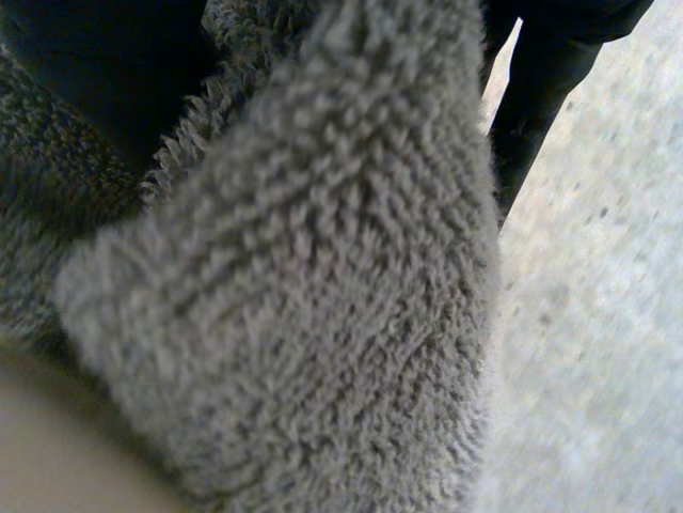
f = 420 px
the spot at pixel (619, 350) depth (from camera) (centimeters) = 46
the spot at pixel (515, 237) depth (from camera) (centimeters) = 48
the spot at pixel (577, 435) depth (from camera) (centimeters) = 45
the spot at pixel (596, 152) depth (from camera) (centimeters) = 49
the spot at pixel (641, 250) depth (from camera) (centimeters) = 47
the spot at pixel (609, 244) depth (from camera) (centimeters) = 47
